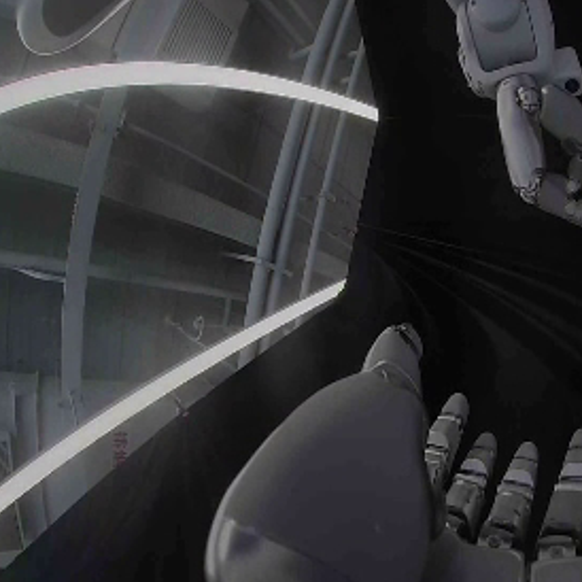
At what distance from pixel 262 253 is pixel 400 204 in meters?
1.278

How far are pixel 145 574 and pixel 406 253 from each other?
4.147 ft

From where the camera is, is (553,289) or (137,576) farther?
(553,289)

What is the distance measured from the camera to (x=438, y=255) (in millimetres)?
1099

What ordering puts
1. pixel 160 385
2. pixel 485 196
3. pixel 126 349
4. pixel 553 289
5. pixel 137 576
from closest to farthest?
pixel 137 576, pixel 553 289, pixel 485 196, pixel 160 385, pixel 126 349

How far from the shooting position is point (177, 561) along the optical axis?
1.724 feet

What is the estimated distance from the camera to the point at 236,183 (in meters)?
2.456

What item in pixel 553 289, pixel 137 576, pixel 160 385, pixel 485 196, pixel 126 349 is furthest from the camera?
pixel 126 349

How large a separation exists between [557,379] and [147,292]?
97.93 inches

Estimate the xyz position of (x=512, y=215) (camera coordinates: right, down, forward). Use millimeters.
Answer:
(848, -277, 920)

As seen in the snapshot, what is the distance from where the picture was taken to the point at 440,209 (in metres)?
1.168

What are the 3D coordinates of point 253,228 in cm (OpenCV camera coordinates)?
(-31.0, -40.8, 241.8)

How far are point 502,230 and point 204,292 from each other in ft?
6.880

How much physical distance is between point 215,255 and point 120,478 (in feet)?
5.906

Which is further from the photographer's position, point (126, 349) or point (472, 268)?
point (126, 349)

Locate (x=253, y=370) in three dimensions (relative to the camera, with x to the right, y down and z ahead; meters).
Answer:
(-0.143, 0.232, 1.081)

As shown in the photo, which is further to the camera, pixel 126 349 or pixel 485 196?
pixel 126 349

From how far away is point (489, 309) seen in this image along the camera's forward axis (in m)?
0.836

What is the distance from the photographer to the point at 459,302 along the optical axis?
920 mm

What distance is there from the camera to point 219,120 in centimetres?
226.5

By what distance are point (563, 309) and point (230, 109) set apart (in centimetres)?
247.7

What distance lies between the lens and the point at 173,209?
1990 millimetres

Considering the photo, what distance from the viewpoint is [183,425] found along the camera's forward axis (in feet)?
2.885
